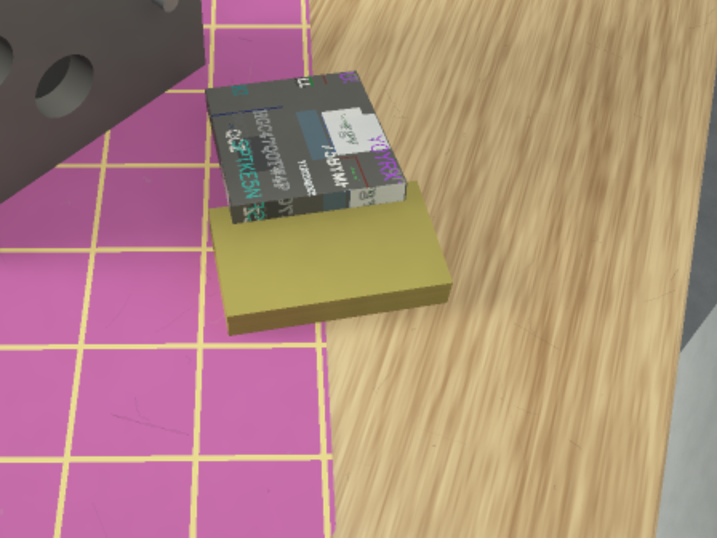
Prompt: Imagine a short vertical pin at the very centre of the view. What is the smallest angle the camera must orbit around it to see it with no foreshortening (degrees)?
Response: 55°

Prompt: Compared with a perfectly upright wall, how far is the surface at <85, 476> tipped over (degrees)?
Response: 90°

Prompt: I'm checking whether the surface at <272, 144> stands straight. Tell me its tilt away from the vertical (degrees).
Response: 79°

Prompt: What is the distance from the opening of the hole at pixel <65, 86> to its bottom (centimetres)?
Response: 1.9 cm

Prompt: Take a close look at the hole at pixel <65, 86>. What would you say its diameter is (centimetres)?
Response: 3.7 cm

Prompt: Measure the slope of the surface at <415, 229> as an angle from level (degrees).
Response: 0°

